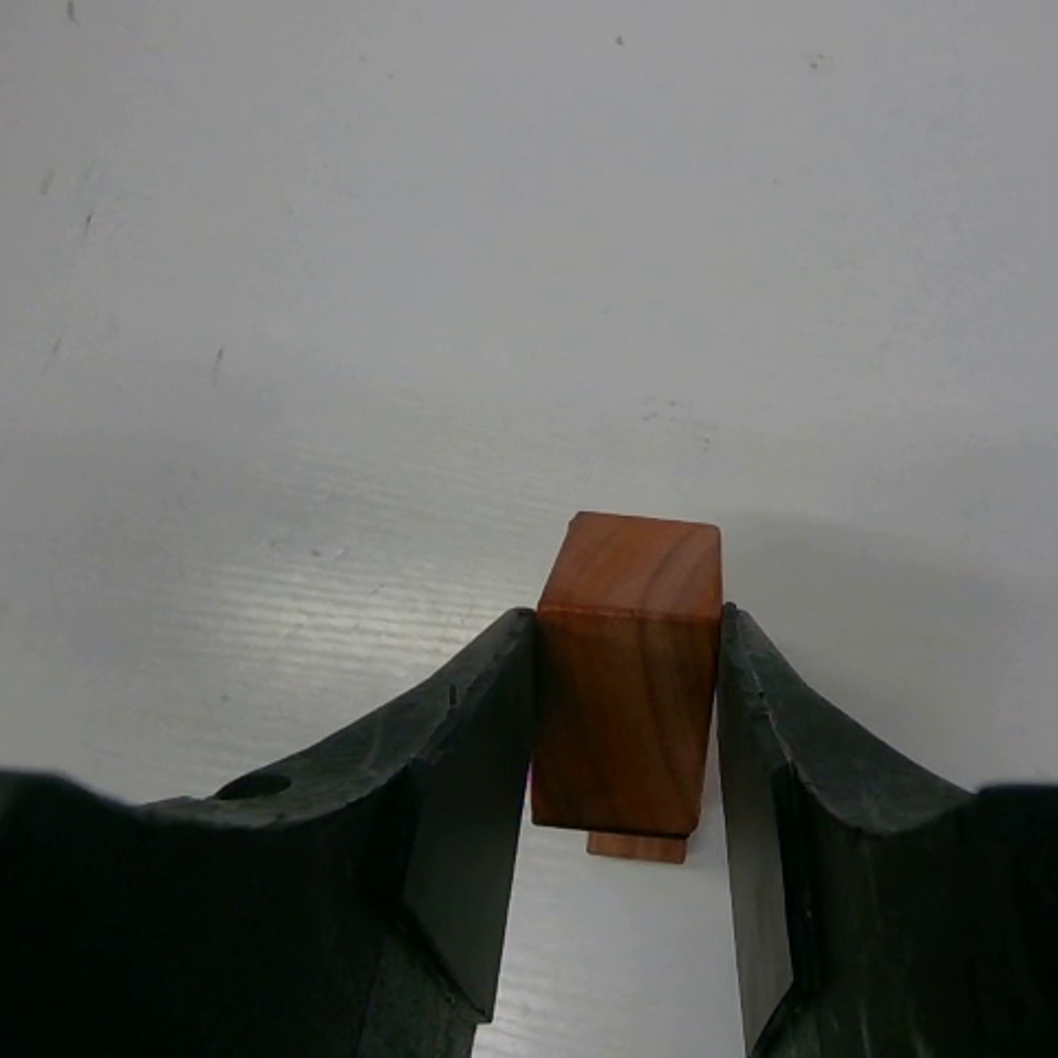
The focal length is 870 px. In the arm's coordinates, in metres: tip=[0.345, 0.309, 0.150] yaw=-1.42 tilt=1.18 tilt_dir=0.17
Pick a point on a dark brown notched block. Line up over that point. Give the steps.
Dark brown notched block: pixel (631, 600)
Spot straight below the gripper: (625, 631)
Gap right in the image ≈ 0.002 m
Gap up in the image ≈ 0.004 m
Image right, in the arm's axes = (cos(yaw), sin(yaw)) = (cos(-1.42), sin(-1.42)) = (0.150, -0.989)
Image up, in the arm's axes = (-sin(yaw), cos(yaw)) = (0.989, 0.150)
Move = gap right × image right + gap up × image up = 0.002 × (0.150, -0.989) + 0.004 × (0.989, 0.150) = (0.004, -0.001) m
New position = tip + move = (0.345, 0.309) + (0.004, -0.001) = (0.349, 0.308) m
Distance to move = √(0.004² + (-0.001)²) = 0.004 m
Already lined up (within 0.02 m)? 0.004 < 0.02, so yes
